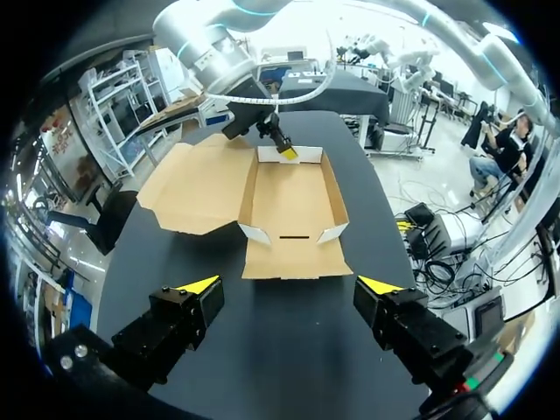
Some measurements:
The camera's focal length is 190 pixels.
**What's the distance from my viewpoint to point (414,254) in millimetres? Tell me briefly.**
Roughly 912 mm from the viewpoint.

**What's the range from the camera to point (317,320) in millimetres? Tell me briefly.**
233 mm.

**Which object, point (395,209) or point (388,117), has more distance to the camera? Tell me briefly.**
Point (395,209).

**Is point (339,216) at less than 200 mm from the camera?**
No.

